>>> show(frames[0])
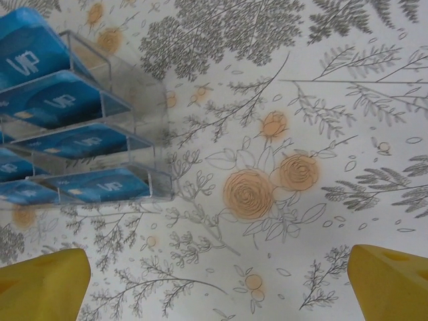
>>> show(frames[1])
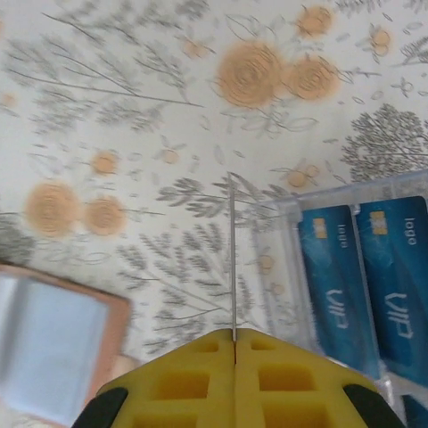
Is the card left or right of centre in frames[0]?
left
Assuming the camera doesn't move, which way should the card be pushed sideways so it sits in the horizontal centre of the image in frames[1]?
left
